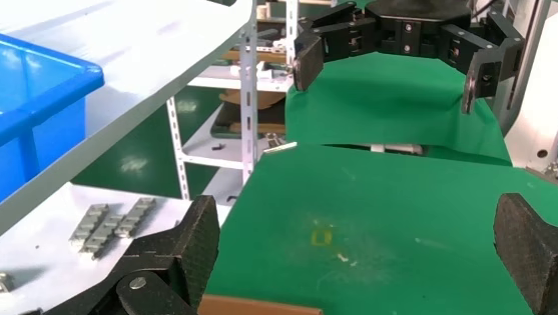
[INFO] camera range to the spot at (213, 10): 70.4 centimeters
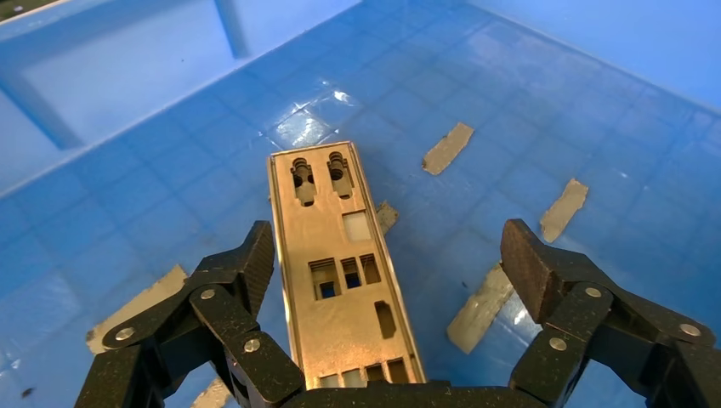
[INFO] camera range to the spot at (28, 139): 19.0 centimeters
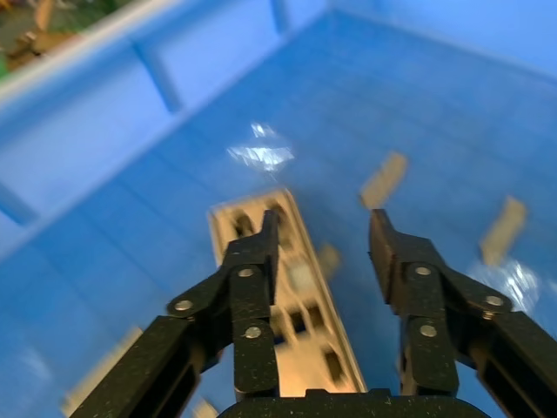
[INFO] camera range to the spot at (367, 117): 26.0 centimeters
